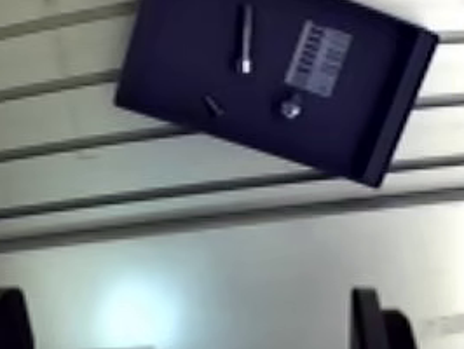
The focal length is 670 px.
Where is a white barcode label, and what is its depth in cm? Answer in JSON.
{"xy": [321, 46], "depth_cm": 48.3}
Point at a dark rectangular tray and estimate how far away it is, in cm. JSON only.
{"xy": [342, 135], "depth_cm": 51.1}
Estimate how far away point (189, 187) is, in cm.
53.5
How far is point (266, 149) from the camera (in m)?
0.50
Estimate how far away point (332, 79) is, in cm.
49.4
